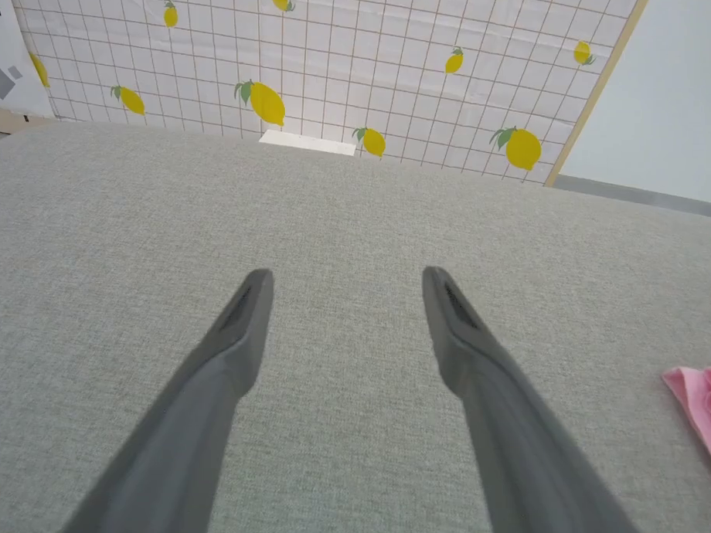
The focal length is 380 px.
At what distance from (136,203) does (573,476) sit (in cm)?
29.3

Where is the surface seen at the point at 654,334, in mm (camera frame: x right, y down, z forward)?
(185, 42, 245)

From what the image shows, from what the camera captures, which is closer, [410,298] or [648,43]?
[410,298]

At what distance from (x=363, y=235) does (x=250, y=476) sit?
0.168 m

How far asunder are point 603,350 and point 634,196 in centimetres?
102.7

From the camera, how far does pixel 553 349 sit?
0.223 meters

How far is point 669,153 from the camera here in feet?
3.135

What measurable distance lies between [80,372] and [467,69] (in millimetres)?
767

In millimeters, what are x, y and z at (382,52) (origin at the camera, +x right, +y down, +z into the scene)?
(50, -405, 710)

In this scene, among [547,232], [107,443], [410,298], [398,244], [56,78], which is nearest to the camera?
[107,443]

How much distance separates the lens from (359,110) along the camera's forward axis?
786mm

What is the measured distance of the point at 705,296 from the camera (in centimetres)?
28.3

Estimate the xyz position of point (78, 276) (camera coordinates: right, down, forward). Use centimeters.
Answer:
(-16.1, 0.6, 21.1)

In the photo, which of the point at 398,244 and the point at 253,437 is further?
the point at 398,244

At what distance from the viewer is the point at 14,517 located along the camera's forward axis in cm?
13.1

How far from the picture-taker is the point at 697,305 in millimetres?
273

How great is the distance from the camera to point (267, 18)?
0.687 metres

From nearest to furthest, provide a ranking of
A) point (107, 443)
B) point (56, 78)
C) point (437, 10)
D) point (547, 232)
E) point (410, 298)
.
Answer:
1. point (107, 443)
2. point (410, 298)
3. point (547, 232)
4. point (437, 10)
5. point (56, 78)

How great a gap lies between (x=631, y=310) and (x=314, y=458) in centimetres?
22.5

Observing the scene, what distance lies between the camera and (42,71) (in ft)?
2.554

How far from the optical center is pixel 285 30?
27.51 inches

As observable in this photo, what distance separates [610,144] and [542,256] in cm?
87.9

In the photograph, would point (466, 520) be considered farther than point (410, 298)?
No
